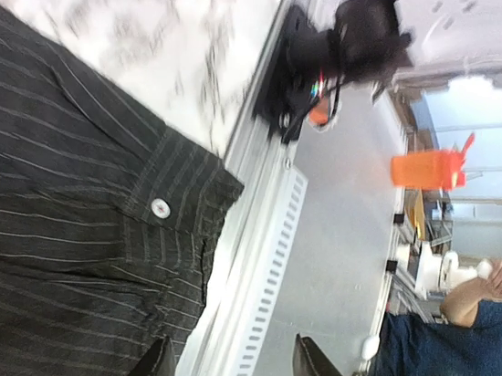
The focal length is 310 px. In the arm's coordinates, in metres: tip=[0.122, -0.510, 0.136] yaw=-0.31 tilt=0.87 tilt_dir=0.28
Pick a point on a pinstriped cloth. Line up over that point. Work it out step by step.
Pinstriped cloth: at (62, 277)
Where the gripper would land: (102, 281)
Offset right in the image ≈ -0.026 m
Offset up in the image ≈ 0.005 m
Image right, in the arm's axes = (cos(yaw), sin(yaw)) = (cos(-0.31), sin(-0.31)) = (0.952, -0.305)
Image up, in the arm's axes = (-sin(yaw), cos(yaw)) = (0.305, 0.952)
Move = offset right × image right + offset up × image up = -0.026 × (0.952, -0.305) + 0.005 × (0.305, 0.952) = (-0.023, 0.013) m
Goal = tip + move = (0.122, -0.510) + (-0.023, 0.013) = (0.099, -0.497) m
Length of the move = √((-0.023)² + 0.013²) = 0.026 m
Already lined up (within 0.02 m)? 0.026 ≥ 0.02, so no
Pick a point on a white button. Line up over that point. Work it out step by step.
White button: at (162, 209)
Where the gripper would land: (102, 281)
Offset right in the image ≈ 0.039 m
Offset up in the image ≈ 0.045 m
Image right, in the arm's axes = (cos(yaw), sin(yaw)) = (cos(-0.31), sin(-0.31)) = (0.952, -0.305)
Image up, in the arm's axes = (-sin(yaw), cos(yaw)) = (0.305, 0.952)
Move = offset right × image right + offset up × image up = 0.039 × (0.952, -0.305) + 0.045 × (0.305, 0.952) = (0.051, 0.031) m
Goal = tip + move = (0.122, -0.510) + (0.051, 0.031) = (0.173, -0.479) m
Length of the move = √(0.051² + 0.031²) = 0.060 m
Already lined up (within 0.02 m)? 0.060 ≥ 0.02, so no
